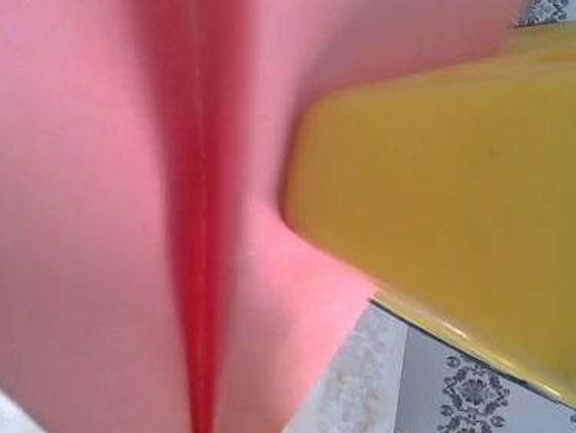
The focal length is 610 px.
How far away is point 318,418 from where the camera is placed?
13.10 inches

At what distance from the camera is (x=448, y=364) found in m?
0.726

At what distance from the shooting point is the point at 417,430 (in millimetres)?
745

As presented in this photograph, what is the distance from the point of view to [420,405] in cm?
74.1

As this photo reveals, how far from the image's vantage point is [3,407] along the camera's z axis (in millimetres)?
107

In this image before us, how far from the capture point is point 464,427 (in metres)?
0.727
